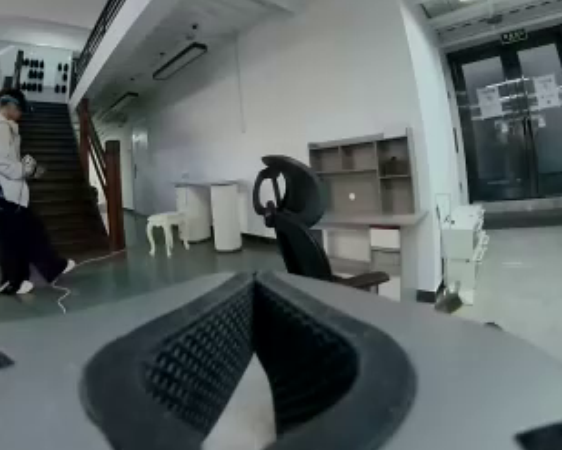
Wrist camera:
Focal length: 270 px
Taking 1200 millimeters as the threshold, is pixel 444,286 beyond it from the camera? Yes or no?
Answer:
Yes.
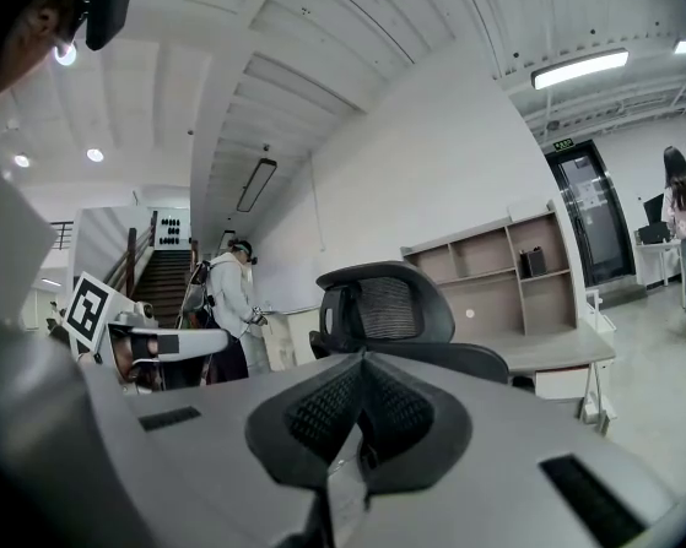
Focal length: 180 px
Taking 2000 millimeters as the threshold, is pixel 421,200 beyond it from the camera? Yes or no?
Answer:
No.
